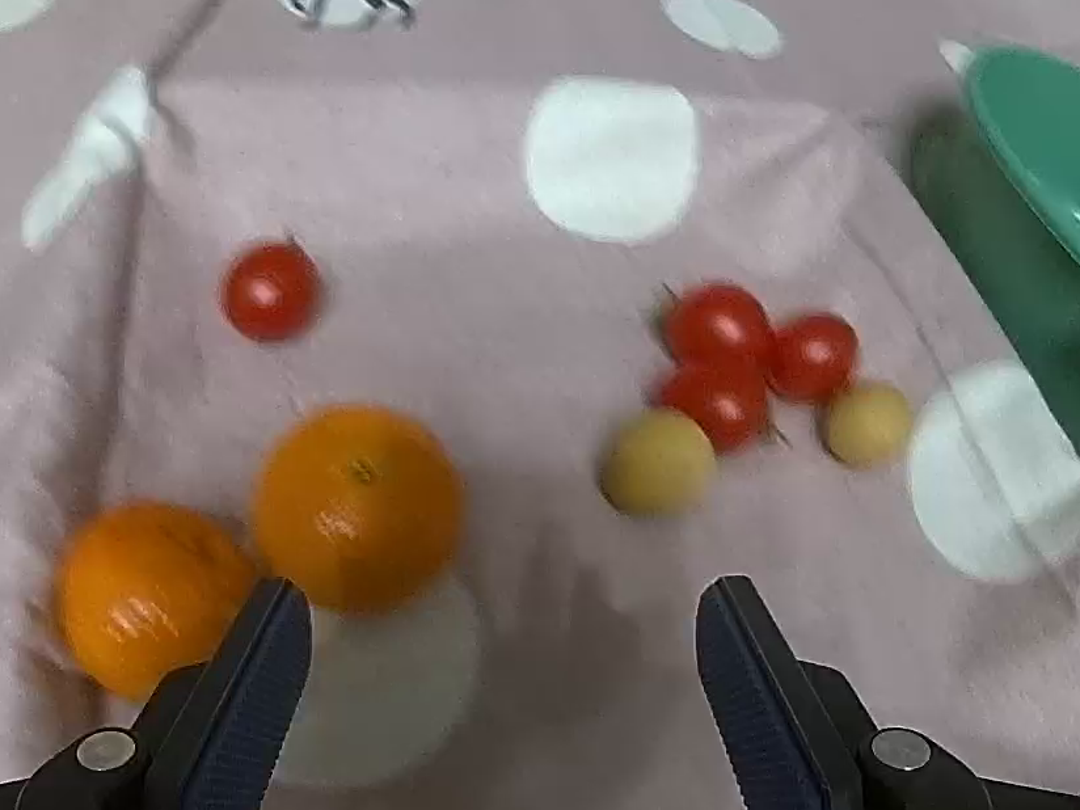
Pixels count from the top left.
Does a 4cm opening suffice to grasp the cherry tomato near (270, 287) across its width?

Yes.

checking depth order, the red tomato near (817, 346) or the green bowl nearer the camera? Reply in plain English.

Between the red tomato near (817, 346) and the green bowl, the lens is nearest to the red tomato.

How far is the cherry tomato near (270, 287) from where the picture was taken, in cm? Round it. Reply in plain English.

The camera sees the cherry tomato near (270, 287) at a depth of 21cm.

